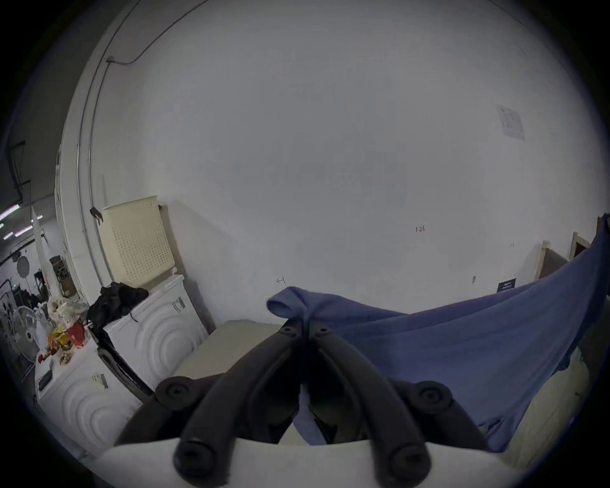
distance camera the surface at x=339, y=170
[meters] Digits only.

0.644

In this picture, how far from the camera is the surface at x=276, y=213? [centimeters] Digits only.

75.9

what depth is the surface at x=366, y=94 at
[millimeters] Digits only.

514

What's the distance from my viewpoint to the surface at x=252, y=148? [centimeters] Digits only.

69.0

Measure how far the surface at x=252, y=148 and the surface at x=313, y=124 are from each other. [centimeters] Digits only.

28.0

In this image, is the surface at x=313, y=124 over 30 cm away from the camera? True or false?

True

